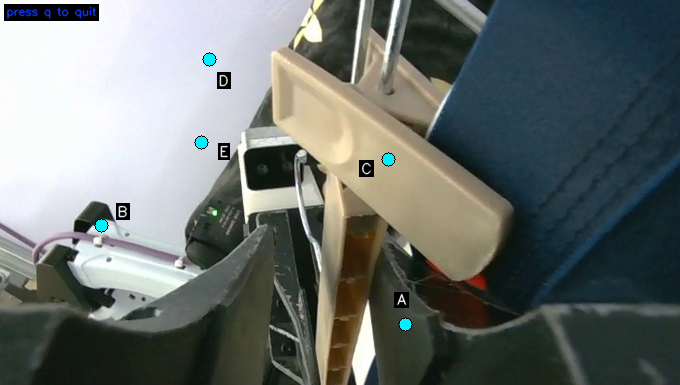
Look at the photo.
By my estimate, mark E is 82 centimetres from the camera.
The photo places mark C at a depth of 10 centimetres.
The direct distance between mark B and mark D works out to 42 centimetres.
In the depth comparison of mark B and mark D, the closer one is mark B.
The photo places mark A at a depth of 9 centimetres.
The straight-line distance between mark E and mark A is 79 centimetres.
